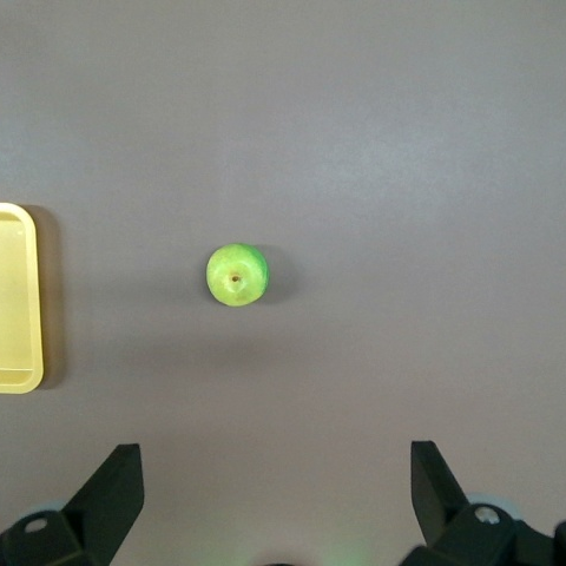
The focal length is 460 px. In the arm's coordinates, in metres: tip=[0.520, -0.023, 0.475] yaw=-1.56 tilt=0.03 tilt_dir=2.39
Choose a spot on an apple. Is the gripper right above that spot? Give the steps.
Apple: at (237, 265)
Where the gripper would land: (304, 279)
Gap right in the image ≈ -0.081 m
Gap up in the image ≈ 0.026 m
Image right, in the arm's axes = (cos(yaw), sin(yaw)) = (cos(-1.56), sin(-1.56)) = (0.011, -1.000)
Image up, in the arm's axes = (-sin(yaw), cos(yaw)) = (1.000, 0.011)
Move = gap right * image right + gap up * image up = -0.081 * (0.011, -1.000) + 0.026 * (1.000, 0.011) = (0.025, 0.081) m
Goal = tip + move = (0.520, -0.023) + (0.025, 0.081) = (0.545, 0.058) m
Length of the move = sqrt(0.025^2 + 0.081^2) = 0.085 m
Lined up (within 0.02 m)? 0.085 >= 0.02, so no
